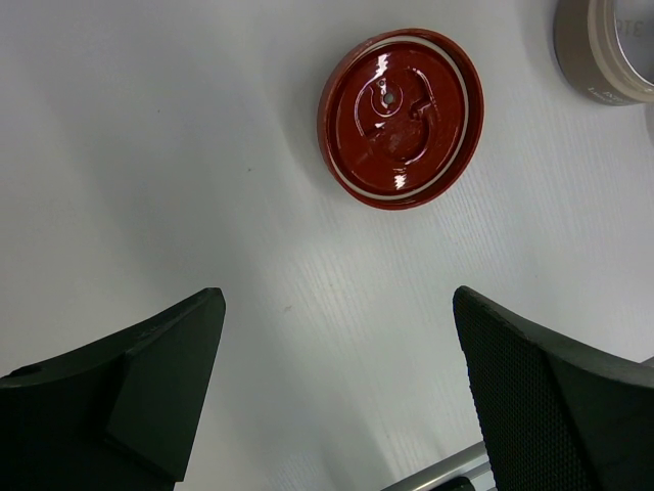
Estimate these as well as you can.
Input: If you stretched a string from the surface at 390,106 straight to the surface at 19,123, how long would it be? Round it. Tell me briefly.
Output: My estimate is 24 centimeters.
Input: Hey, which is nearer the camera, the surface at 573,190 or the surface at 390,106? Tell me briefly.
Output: The nearer one is the surface at 390,106.
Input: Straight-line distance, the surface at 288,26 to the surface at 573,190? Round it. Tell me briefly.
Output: Roughly 26 centimeters in a straight line.
